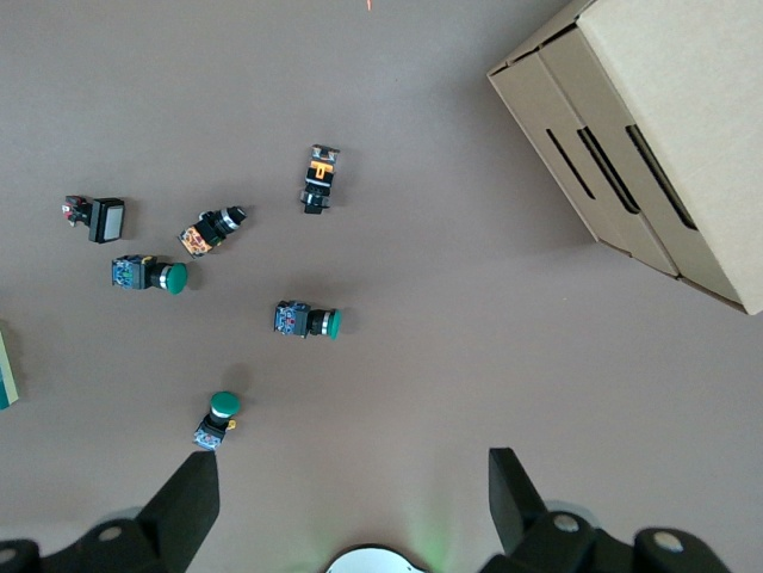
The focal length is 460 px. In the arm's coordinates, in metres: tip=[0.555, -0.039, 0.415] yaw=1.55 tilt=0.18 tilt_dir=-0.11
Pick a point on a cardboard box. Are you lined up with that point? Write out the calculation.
Cardboard box: pixel (634, 96)
Where the gripper would land: (377, 235)
Gap right in the image ~ 0.166 m
Gap up in the image ~ 0.134 m
Image right, in the arm's axes = (cos(yaw), sin(yaw)) = (cos(1.55), sin(1.55)) = (0.021, 1.000)
Image up, in the arm's axes = (-sin(yaw), cos(yaw)) = (-1.000, 0.021)
Move = gap right * image right + gap up * image up = 0.166 * (0.021, 1.000) + 0.134 * (-1.000, 0.021) = (-0.131, 0.169) m
Target = tip + move = (0.555, -0.039) + (-0.131, 0.169) = (0.424, 0.130) m
Distance to move = sqrt((-0.131)**2 + 0.169**2) = 0.214 m
Lined up (within 0.02 m)? 0.214 >= 0.02, so no
